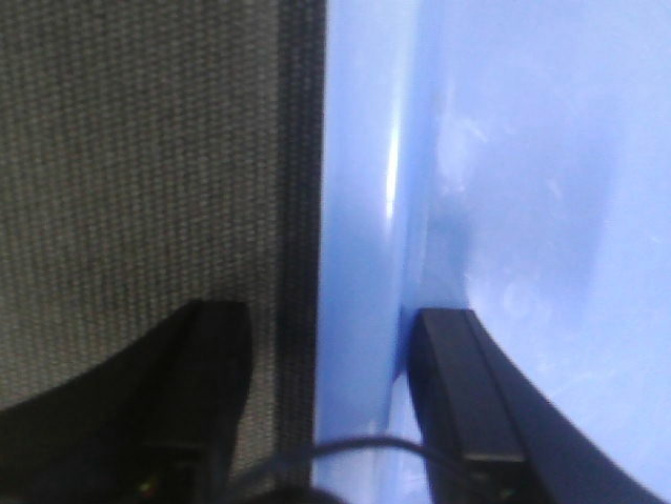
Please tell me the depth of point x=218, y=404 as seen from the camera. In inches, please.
About 3.3 inches from the camera.

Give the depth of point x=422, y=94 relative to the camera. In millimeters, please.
The depth is 103 millimeters.

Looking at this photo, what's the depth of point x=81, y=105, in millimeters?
Its depth is about 114 millimeters.

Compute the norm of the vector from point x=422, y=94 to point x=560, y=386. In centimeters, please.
My estimate is 8.9 centimeters.

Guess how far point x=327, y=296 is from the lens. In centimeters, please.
Roughly 10.6 centimeters.

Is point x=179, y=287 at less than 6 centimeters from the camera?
nope

